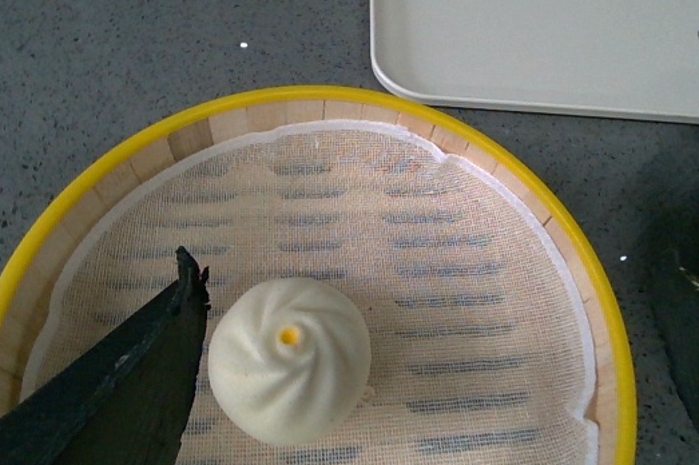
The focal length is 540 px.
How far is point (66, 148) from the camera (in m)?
0.275
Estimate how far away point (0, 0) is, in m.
0.334
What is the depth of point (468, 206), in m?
0.250
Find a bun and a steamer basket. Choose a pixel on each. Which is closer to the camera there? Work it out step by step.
Bun: pixel (289, 358), depth ≈ 17.3 cm
Steamer basket: pixel (348, 102), depth ≈ 24.3 cm
Compare the depths: 17.3 < 24.3
Closer to the camera: bun
